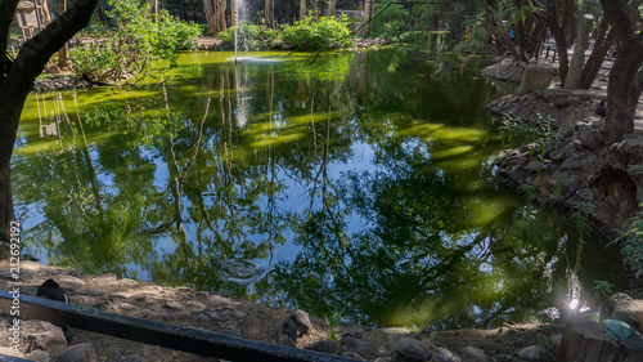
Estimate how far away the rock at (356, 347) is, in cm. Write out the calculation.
Edges: (340, 342), (371, 350)
Actual size ≈ 21.5 cm
Size in the image = √((371 − 340)² + (350 − 342)²) = 32 px
Focal length ≈ 430 px
Depth = focal length × actual size ÷ size in the image = 430 × 21.5 ÷ 32 = 288.9 cm
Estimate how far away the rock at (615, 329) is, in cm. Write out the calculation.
Edges: (604, 319), (629, 337)
Actual size ≈ 14.3 cm
Size in the image = √((629 − 604)² + (337 − 319)²) = 31 px
Depth = focal length × actual size ÷ size in the image = 430 × 14.3 ÷ 31 = 198.4 cm
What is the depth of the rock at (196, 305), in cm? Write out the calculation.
Edges: (186, 301), (206, 307)
Actual size ≈ 16.3 cm
Size in the image = √((206 − 186)² + (307 − 301)²) = 21 px
Depth = focal length × actual size ÷ size in the image = 430 × 16.3 ÷ 21 = 333.8 cm
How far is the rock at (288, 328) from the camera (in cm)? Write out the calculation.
Edges: (290, 316), (290, 338)
Actual size ≈ 15.3 cm
Size in the image = 338 − 316 = 22 px
Depth = focal length × actual size ÷ size in the image = 430 × 15.3 ÷ 22 = 299.0 cm
